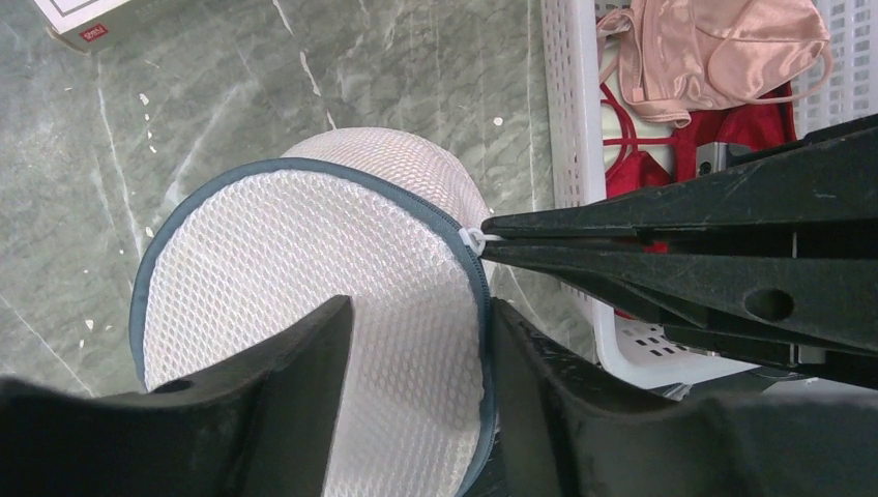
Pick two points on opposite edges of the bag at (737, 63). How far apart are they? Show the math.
Actual size ≈ 17.4 cm
Edges: (611, 63), (831, 63)
Size in the image = 831 - 611 = 220 px
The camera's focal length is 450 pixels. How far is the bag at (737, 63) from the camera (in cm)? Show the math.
Distance = focal length * actual size / size in the image = 450 * 17.4 / 220 = 35.6 cm
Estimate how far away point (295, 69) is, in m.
0.298
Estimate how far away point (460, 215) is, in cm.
16.6
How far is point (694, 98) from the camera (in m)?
0.339
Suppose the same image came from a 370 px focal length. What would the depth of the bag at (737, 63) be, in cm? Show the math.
Distance = focal length * actual size / size in the image = 370 * 17.4 / 220 = 29.3 cm
